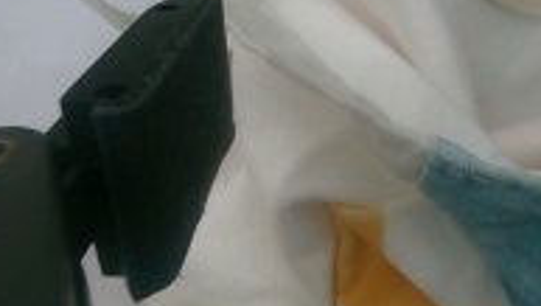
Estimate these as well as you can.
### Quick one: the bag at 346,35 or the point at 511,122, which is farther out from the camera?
The point at 511,122

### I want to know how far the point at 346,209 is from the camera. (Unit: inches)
5.0 inches

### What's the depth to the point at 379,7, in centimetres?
14.6 centimetres

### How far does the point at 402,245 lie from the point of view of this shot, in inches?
4.8 inches

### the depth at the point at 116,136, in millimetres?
80 millimetres

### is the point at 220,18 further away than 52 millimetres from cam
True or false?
True

